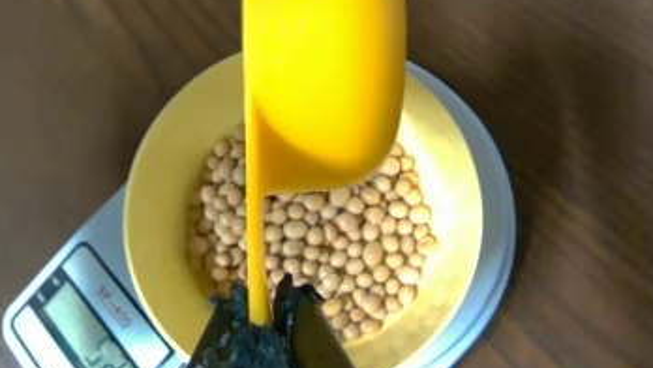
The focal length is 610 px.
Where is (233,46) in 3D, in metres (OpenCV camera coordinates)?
(-0.048, -0.072, 0.309)

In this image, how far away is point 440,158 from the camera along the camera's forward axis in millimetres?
208

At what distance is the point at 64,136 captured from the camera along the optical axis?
1.011ft

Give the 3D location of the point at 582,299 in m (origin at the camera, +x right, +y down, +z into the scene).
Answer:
(0.102, 0.046, 0.264)

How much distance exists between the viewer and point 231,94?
0.744ft

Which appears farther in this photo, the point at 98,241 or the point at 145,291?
the point at 98,241

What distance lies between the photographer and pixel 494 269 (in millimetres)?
234

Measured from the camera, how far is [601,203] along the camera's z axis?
0.273m

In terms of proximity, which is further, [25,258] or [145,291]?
[25,258]

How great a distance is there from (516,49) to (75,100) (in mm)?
224

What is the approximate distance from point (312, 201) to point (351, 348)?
0.054 metres

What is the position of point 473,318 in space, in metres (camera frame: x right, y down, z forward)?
(0.052, 0.047, 0.232)

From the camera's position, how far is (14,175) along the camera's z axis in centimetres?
30.6

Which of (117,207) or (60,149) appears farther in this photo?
(60,149)

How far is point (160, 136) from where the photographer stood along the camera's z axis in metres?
0.215

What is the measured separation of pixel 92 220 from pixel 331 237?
11.6 cm

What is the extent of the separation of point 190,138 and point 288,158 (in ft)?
0.444

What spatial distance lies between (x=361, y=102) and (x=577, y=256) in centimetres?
19.8

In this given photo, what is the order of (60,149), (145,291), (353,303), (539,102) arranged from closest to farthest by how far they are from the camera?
(145,291) → (353,303) → (539,102) → (60,149)

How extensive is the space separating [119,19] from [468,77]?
18.7cm

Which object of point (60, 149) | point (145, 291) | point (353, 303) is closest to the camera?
point (145, 291)

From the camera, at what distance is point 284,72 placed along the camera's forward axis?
0.317 feet

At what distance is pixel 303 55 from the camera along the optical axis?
0.317 feet
